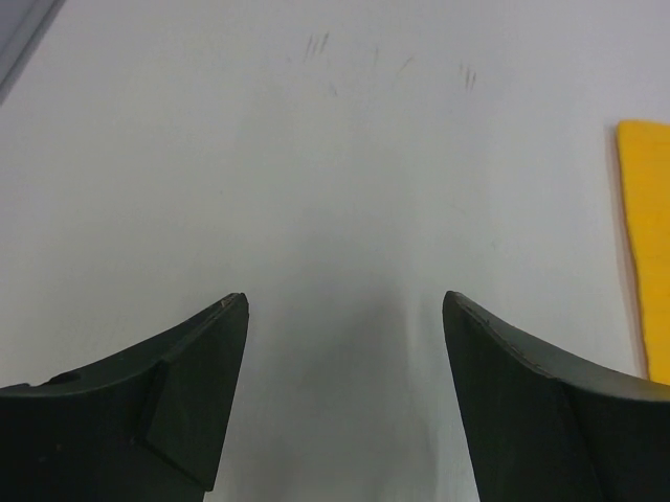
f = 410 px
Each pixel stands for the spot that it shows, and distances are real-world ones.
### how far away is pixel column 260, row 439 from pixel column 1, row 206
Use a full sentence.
Pixel column 1, row 206 and pixel column 260, row 439 sit about 169 mm from each other.

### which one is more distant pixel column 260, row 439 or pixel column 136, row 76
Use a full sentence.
Out of pixel column 260, row 439 and pixel column 136, row 76, the one further from the camera is pixel column 136, row 76.

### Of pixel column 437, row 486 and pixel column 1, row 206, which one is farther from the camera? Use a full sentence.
Of pixel column 1, row 206 and pixel column 437, row 486, the one farther from the camera is pixel column 1, row 206.

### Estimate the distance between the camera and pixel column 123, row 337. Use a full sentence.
The image puts pixel column 123, row 337 at a depth of 173 mm.

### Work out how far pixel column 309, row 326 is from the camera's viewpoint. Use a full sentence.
The z-distance from the camera to pixel column 309, row 326 is 175 mm.

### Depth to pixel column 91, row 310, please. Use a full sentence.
From the viewpoint of this photo, pixel column 91, row 310 is 177 mm away.

